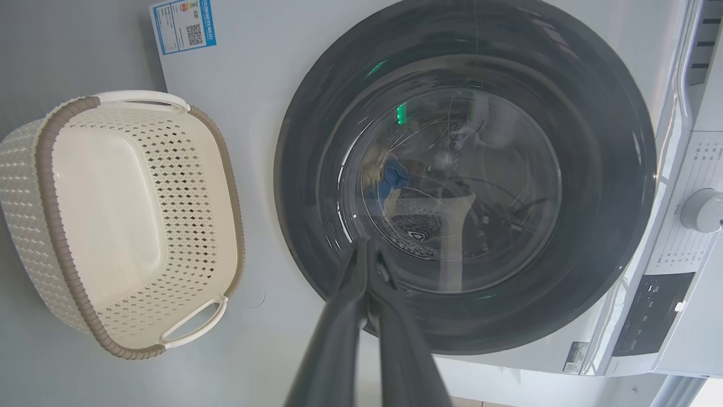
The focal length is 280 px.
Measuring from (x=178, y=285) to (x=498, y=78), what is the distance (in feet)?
1.648

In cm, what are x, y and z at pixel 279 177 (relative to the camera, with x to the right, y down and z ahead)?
(-11.4, -2.5, 39.2)

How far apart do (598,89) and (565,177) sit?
0.326ft

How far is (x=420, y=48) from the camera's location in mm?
293

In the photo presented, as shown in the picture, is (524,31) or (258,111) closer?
(524,31)

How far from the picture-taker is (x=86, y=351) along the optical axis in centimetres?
41.6

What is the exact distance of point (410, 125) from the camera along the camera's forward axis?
34.8 cm

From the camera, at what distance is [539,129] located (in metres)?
0.305

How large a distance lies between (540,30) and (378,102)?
175 mm

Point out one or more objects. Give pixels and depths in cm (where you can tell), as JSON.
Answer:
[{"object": "basket", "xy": [108, 220]}, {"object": "washing machine", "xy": [248, 85], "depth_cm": 34.0}, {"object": "clothes", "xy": [392, 181]}]

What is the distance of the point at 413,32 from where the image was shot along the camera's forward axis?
0.933 feet

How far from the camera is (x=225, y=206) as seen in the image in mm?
415

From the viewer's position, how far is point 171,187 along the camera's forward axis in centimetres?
40.9

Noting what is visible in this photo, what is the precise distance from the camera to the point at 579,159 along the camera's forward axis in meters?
0.297

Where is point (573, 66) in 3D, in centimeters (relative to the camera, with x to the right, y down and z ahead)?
(20.6, -12.4, 26.0)

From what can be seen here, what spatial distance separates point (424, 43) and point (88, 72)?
1.489ft

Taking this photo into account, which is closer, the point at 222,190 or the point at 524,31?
the point at 524,31
